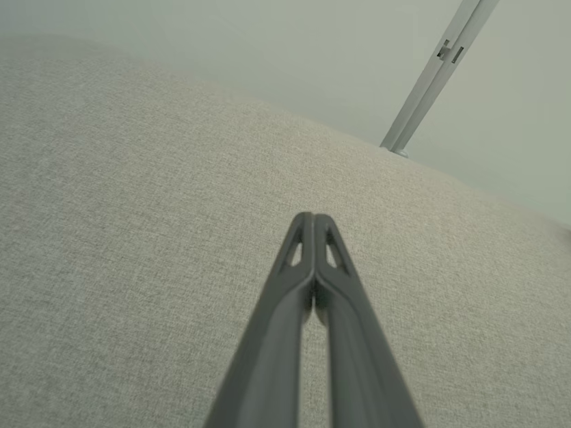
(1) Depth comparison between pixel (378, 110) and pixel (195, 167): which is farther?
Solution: The farther one is pixel (378, 110).
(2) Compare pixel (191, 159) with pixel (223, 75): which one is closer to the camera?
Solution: Pixel (191, 159) is the nearer one.
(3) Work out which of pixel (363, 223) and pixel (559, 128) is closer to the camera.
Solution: I'd say pixel (363, 223).
